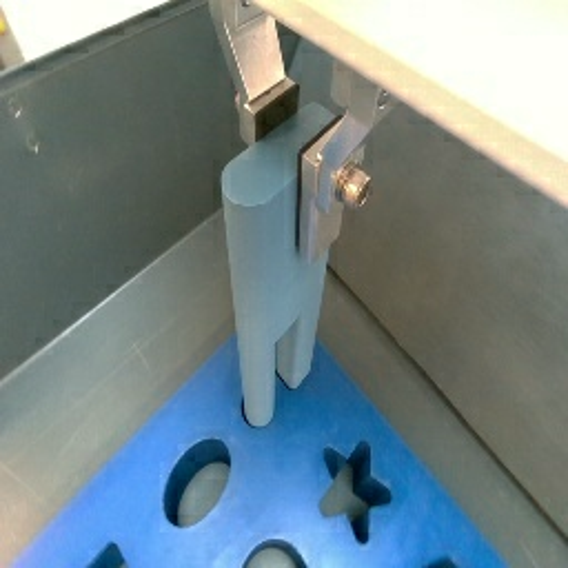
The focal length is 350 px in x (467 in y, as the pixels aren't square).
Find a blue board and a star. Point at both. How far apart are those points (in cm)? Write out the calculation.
Blue board: pixel (280, 471), depth ≈ 21.8 cm
Star: pixel (364, 491), depth ≈ 23.1 cm
Difference in the image plane ≈ 5.9 cm
Depth difference = 23.1 − 21.8 = 1.3 cm
Straight-line distance = √(difference in the image plane² + depth difference²) = √(5.9² + 1.3²) = 6.0 cm
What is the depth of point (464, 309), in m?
0.280
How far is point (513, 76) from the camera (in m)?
0.063
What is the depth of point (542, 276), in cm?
25.1
